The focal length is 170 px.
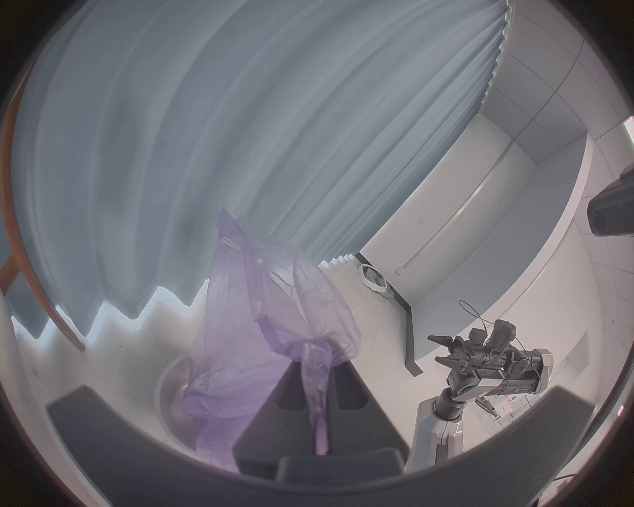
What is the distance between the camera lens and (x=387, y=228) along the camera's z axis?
2078 millimetres

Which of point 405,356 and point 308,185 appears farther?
point 405,356

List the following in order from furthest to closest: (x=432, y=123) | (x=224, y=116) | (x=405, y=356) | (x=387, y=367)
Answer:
(x=405, y=356) → (x=387, y=367) → (x=432, y=123) → (x=224, y=116)

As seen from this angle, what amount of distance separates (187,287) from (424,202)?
233.4 cm

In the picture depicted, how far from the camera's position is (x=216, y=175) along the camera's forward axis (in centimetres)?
32.7

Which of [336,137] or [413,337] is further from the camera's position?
[413,337]

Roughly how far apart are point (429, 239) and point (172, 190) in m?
2.346

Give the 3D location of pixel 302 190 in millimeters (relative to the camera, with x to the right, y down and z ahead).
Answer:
(-44, -202, 523)

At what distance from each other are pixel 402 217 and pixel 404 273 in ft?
2.336

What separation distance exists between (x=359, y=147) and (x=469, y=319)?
1363 mm

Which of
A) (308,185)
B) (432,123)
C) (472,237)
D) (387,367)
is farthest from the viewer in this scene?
(472,237)

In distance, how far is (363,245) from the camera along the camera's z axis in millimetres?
2150

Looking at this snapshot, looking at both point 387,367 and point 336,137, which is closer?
point 336,137

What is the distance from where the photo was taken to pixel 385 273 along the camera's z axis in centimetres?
217.4

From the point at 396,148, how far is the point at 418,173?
3.398 feet

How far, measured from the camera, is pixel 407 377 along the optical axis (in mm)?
1030

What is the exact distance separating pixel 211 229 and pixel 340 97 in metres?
0.493

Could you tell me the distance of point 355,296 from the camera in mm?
1474

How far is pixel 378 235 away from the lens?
2.134m

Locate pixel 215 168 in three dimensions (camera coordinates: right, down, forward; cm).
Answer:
(-22.5, -19.1, 32.3)

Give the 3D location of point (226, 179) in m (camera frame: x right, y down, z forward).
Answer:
(-0.194, -0.161, 0.326)

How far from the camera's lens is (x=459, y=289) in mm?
1398

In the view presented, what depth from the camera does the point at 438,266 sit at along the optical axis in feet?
6.188
